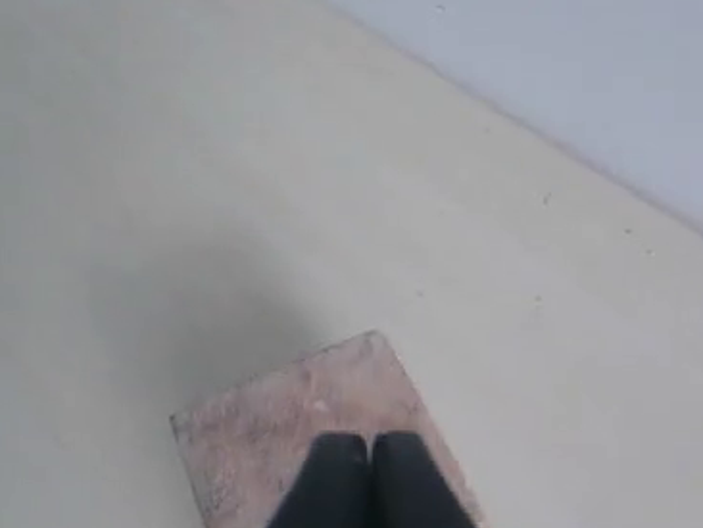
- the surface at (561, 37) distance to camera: 14 inches.
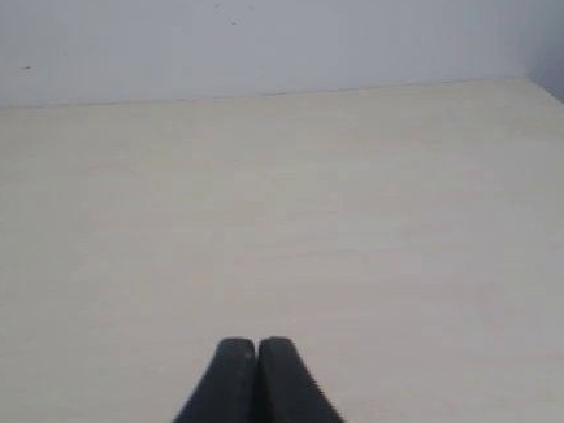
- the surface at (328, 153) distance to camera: 23 inches.
